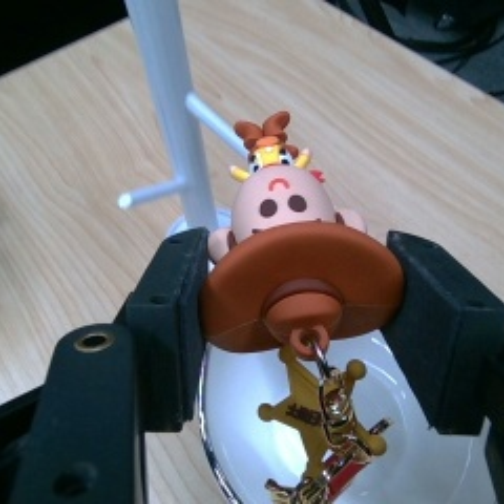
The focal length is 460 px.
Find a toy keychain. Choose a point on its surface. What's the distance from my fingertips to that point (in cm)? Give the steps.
Where the fingertips would meet: pixel (295, 286), depth ≈ 11.2 cm
Toy keychain: pixel (301, 288), depth ≈ 8.9 cm
Forward = object depth - fingertip depth = 8.9 - 11.2 = -2.3 cm
Right of the fingertips ≈ -0.1 cm
Down from the fingertips ≈ -0.1 cm
Distance = √(forward² + right² + down²) = √((-2.3)² + (-0.1)² + (-0.1)²) = 2.3 cm
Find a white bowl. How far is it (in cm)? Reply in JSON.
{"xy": [431, 469], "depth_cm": 21.6}
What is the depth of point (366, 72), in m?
0.42
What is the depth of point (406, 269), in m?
0.10
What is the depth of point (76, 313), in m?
0.31
